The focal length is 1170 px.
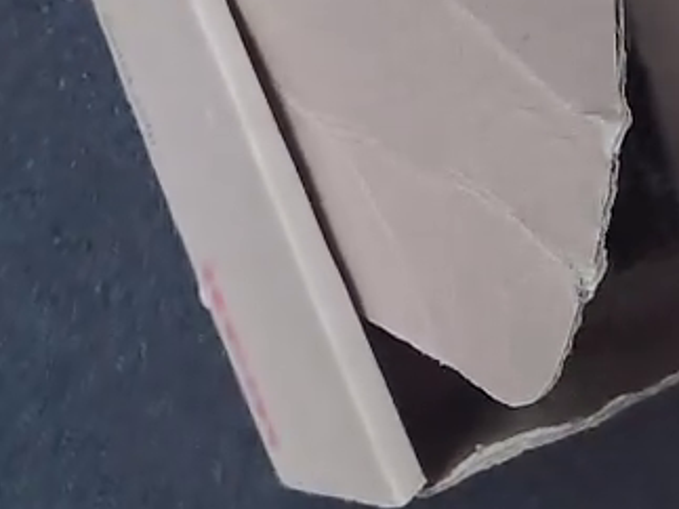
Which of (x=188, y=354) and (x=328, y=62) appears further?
(x=188, y=354)

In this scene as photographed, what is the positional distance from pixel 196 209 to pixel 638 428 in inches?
5.12

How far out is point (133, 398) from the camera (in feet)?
0.846

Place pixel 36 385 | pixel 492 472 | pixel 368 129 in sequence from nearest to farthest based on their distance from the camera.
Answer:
pixel 368 129
pixel 36 385
pixel 492 472

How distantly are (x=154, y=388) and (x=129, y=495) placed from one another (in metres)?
0.025

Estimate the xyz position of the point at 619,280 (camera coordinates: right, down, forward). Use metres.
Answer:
(0.072, 0.007, 0.292)

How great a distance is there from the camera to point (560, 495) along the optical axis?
0.925 ft

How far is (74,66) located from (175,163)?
44mm

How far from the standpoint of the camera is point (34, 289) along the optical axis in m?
0.255

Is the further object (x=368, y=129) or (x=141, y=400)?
(x=141, y=400)

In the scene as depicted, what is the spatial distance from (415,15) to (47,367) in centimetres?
12.2

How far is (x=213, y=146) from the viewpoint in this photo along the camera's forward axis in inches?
8.25

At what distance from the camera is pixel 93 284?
0.850ft

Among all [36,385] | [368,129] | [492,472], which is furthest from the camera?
[492,472]

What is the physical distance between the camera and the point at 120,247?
0.262 meters

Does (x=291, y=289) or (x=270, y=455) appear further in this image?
(x=270, y=455)

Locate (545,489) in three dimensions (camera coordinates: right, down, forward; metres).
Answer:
(0.052, 0.058, 0.281)

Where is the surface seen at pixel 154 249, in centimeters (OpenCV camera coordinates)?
(-4.2, -0.1, 26.4)

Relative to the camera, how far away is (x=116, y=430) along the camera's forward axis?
0.255m

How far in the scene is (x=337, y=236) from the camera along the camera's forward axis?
0.188 m

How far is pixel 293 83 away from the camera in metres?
0.185

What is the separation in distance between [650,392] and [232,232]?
13.2 cm
